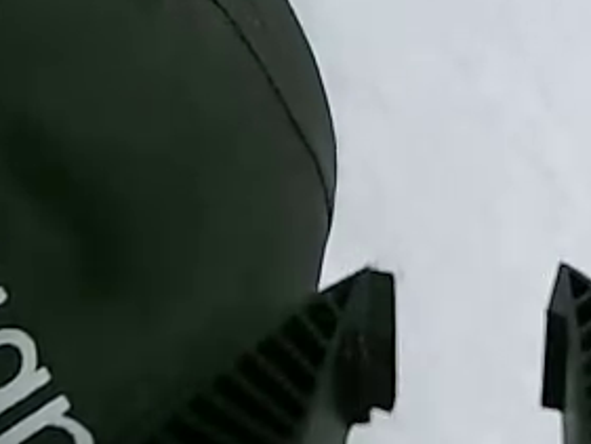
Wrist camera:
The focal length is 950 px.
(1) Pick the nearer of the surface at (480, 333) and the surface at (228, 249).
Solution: The surface at (228, 249)
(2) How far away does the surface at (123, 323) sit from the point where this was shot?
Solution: ~15.8 cm
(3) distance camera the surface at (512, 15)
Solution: ~17.2 cm
